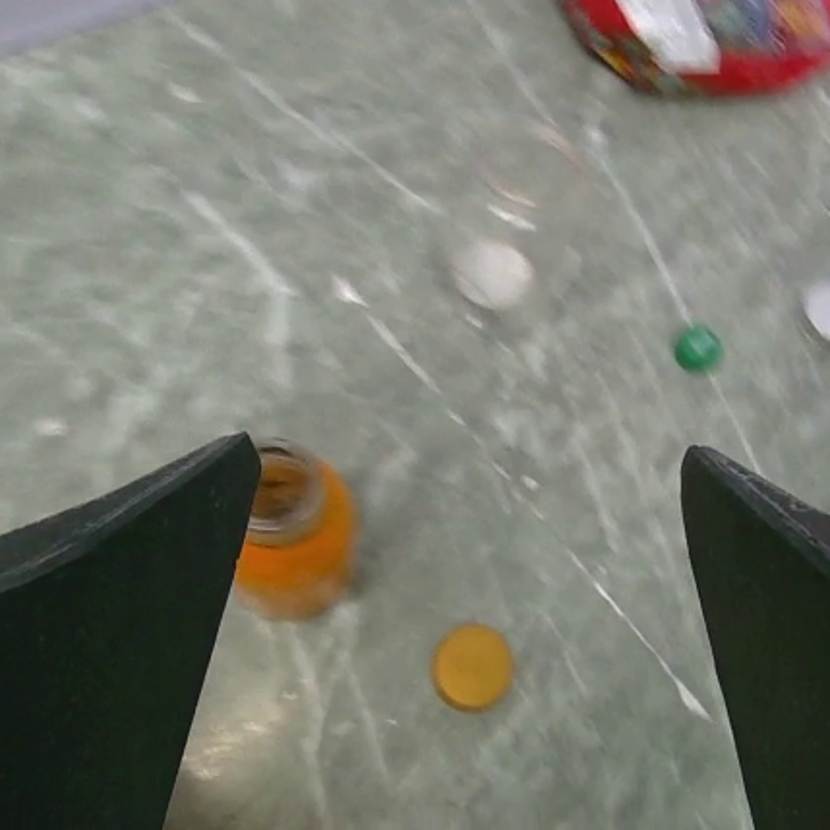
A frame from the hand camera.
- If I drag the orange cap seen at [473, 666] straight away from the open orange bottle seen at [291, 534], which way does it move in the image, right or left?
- Right.
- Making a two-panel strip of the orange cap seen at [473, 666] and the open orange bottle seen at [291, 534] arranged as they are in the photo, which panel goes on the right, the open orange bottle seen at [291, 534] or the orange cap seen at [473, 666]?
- The orange cap.
